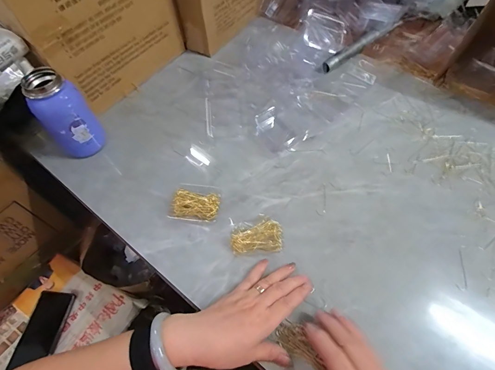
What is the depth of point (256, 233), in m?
0.421
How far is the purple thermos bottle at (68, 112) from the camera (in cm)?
48.5
